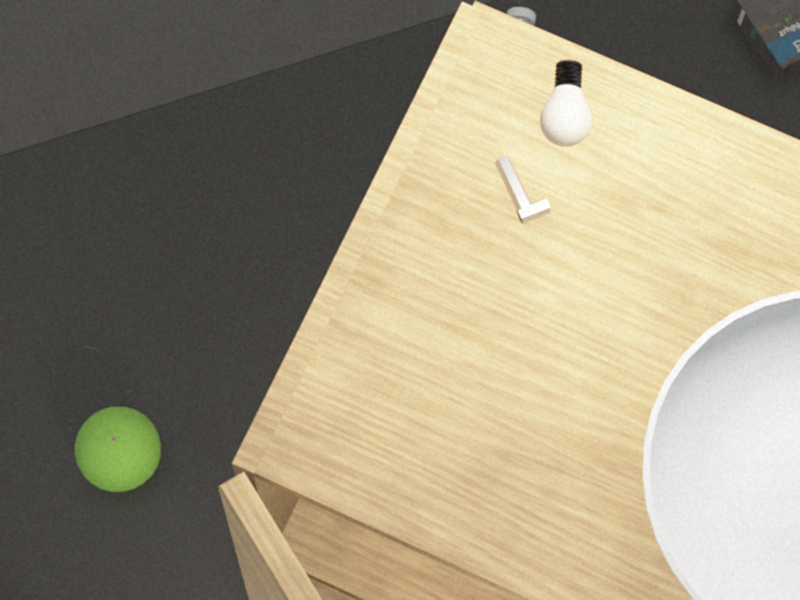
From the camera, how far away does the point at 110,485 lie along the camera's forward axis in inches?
67.56

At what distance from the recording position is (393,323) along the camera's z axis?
113.9 centimetres

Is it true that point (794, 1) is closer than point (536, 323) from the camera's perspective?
No

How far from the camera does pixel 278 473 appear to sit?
1116 mm

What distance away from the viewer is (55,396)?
5.825ft

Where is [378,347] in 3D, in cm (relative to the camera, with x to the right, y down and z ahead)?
(-1.0, 2.3, 113.5)

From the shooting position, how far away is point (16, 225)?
5.957ft

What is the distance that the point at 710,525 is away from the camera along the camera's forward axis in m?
1.102

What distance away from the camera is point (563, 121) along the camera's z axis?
1.145 metres

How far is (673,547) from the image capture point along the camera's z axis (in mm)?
1074

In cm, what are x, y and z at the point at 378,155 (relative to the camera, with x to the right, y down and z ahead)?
(-1.7, -11.3, 183.7)

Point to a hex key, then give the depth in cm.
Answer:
(520, 193), 115.2 cm

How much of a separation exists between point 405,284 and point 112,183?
72.3 centimetres

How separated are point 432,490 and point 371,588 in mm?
208

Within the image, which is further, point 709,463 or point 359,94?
point 359,94

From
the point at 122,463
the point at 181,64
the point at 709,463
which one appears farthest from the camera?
the point at 181,64

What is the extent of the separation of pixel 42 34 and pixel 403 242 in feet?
5.962

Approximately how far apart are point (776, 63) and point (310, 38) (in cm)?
113.6
